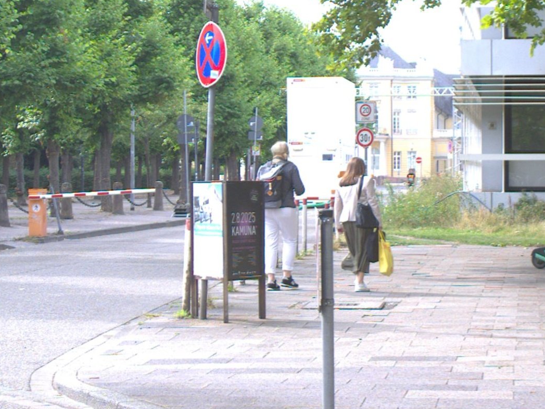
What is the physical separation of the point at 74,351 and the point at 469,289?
799 centimetres

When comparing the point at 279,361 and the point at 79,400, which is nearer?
the point at 79,400

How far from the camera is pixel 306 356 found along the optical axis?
1339 cm

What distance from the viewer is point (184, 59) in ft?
194

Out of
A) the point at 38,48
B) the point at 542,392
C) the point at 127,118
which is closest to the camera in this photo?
the point at 542,392

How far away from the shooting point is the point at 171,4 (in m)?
60.5

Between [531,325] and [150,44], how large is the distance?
37625 mm

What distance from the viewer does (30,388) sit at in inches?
454

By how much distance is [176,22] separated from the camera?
72.5 metres

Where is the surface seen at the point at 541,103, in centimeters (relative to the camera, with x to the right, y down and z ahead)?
(643, -239, 4301)

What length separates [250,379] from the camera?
11.8 meters

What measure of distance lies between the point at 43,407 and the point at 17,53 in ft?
104

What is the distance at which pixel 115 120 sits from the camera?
197 ft

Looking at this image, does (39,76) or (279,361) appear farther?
(39,76)

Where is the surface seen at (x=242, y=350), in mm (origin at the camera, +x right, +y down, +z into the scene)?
(-235, 1133, 13942)

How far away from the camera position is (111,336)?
15729mm

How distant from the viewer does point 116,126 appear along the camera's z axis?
6002cm

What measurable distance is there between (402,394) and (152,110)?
56805mm

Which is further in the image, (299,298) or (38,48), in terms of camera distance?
(38,48)

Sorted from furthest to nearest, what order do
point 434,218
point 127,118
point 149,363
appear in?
point 127,118 → point 434,218 → point 149,363

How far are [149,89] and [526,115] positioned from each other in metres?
17.3

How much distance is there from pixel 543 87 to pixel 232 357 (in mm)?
35854

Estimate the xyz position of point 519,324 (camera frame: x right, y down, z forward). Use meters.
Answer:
(2.22, 1.07, 16.15)
